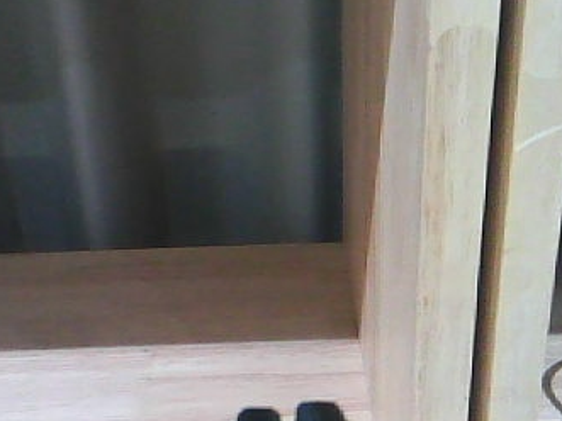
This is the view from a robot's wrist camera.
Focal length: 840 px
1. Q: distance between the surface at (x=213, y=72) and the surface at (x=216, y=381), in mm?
264
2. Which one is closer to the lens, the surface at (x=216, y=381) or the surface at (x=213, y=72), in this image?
surface at (x=216, y=381)
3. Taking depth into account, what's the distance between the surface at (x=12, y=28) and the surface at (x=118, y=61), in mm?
72
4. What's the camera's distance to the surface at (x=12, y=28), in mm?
583
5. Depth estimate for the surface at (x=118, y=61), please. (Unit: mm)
597
